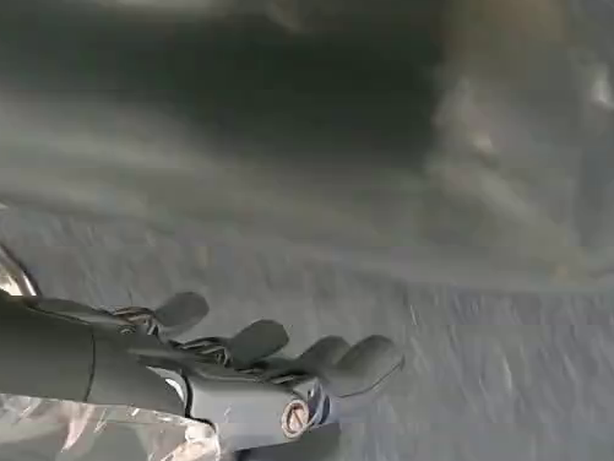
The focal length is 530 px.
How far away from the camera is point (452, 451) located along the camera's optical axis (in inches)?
36.39

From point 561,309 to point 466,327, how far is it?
0.137m

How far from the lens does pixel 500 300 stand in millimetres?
815

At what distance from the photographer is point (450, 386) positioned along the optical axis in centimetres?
89.1

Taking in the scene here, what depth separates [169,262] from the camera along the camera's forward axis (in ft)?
3.269

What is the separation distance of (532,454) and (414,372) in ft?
0.708

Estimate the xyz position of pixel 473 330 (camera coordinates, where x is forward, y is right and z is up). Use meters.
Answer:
(0.846, 0.255, -0.154)

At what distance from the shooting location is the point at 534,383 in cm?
84.0

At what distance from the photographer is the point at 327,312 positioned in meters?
0.926

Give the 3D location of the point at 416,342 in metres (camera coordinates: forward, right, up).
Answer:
(0.887, 0.175, -0.182)

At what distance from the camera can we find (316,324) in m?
0.942

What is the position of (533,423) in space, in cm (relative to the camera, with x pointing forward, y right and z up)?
(86.2, 35.0, -30.0)

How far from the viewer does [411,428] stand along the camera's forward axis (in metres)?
0.939

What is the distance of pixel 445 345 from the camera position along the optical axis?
87.1cm
